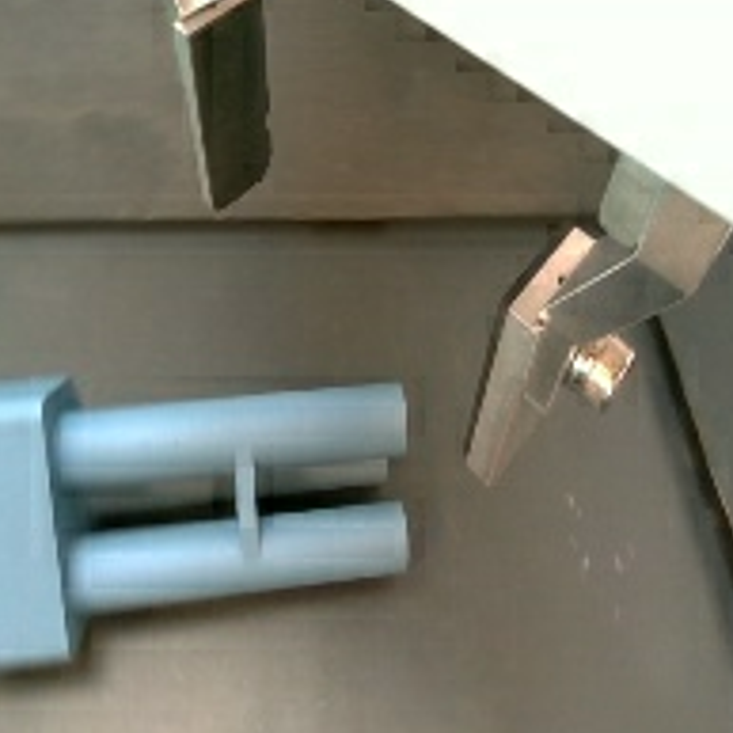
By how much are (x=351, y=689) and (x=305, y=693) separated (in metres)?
0.016

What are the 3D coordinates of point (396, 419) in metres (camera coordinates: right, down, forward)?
(0.010, 0.013, 0.193)

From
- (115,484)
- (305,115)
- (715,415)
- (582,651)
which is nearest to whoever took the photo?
(115,484)

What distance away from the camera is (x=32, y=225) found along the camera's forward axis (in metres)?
0.276

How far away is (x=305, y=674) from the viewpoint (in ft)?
0.659

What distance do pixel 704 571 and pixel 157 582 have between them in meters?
0.201

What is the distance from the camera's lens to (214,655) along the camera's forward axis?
0.201 meters

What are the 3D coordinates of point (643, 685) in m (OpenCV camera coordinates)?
(0.097, 0.084, 0.210)

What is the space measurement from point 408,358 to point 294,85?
10.7 cm

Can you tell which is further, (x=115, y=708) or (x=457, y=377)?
(x=457, y=377)

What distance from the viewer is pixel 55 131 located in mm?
266

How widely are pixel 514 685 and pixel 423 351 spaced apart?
111 mm

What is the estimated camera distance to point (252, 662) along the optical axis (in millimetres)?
201

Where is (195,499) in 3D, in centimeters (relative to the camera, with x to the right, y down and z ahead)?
(-6.6, 3.9, 22.4)

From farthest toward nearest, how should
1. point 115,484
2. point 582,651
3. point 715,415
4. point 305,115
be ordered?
1. point 305,115
2. point 715,415
3. point 582,651
4. point 115,484

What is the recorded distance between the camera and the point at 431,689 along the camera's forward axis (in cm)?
20.3

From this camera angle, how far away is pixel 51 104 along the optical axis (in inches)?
10.39

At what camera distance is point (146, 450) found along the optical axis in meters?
0.177

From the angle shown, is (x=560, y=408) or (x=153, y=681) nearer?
(x=153, y=681)

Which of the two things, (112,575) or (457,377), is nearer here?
(112,575)

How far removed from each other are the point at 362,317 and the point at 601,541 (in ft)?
0.398

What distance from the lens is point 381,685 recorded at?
202 millimetres

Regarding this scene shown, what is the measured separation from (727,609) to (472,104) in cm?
19.0
